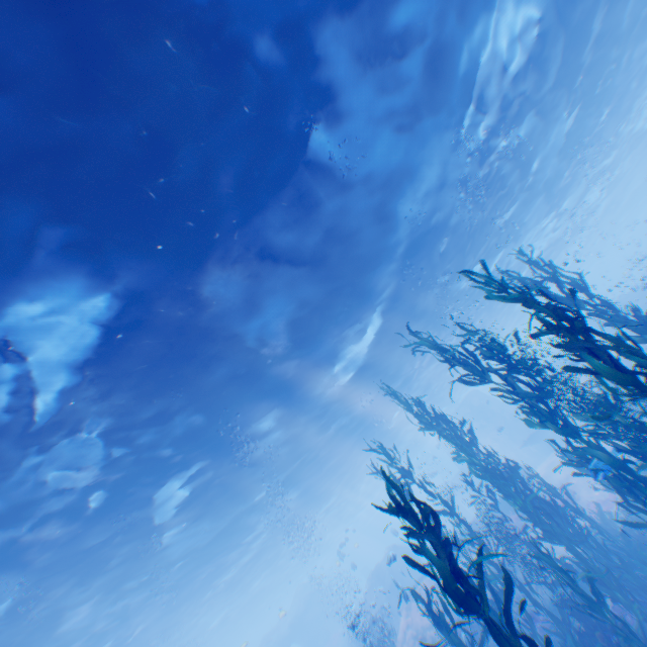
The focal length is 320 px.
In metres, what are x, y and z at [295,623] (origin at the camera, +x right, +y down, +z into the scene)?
(-3.06, 33.01, 35.62)

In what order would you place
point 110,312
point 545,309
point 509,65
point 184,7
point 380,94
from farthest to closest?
point 509,65 → point 380,94 → point 110,312 → point 184,7 → point 545,309

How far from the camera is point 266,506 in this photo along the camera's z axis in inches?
898

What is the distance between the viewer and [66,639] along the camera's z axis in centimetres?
1552

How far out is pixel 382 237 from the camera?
12.6 m

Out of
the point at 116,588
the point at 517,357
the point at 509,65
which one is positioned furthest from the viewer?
the point at 116,588

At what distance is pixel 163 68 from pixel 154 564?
21.2 metres

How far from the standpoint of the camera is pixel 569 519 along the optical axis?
930cm

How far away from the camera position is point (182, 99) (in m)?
6.04

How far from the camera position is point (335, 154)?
894 cm

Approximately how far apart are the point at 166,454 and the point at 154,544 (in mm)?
7104

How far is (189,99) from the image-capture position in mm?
6105

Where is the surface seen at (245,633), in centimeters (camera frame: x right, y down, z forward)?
(-1303, 5154, 5381)

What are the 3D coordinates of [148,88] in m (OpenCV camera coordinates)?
(-3.06, -4.10, 5.64)

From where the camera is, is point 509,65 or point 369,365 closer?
point 509,65

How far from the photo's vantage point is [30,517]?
9641mm

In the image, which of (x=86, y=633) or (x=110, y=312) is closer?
(x=110, y=312)

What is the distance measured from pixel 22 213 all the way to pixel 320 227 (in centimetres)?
701

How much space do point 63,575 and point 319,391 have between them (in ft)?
40.9

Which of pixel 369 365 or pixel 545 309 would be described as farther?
pixel 369 365

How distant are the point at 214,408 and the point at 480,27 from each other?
49.6 ft

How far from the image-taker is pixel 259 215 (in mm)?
8555

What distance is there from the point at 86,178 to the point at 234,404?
30.3 feet
